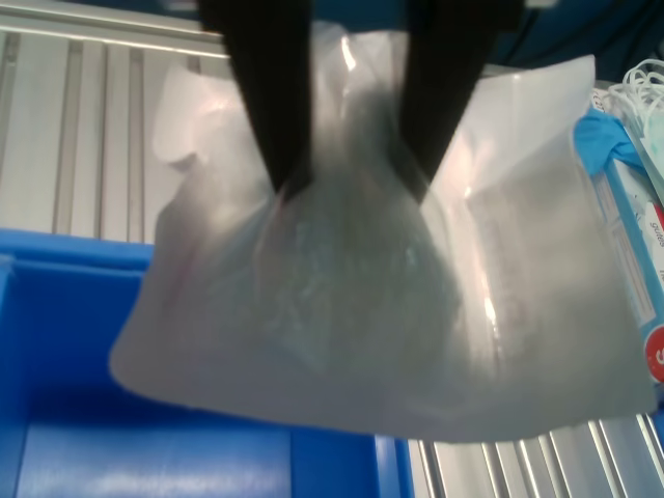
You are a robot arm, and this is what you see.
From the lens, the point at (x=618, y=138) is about 45cm away.
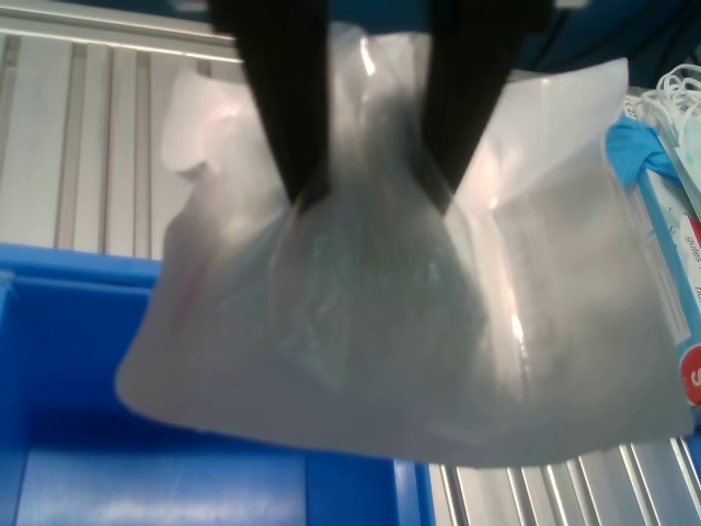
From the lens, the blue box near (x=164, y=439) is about 32cm away.
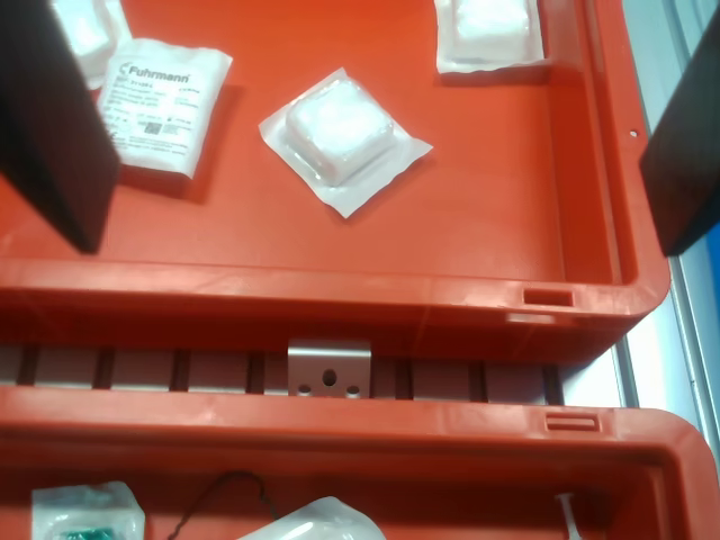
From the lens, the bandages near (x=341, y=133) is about 40cm away.
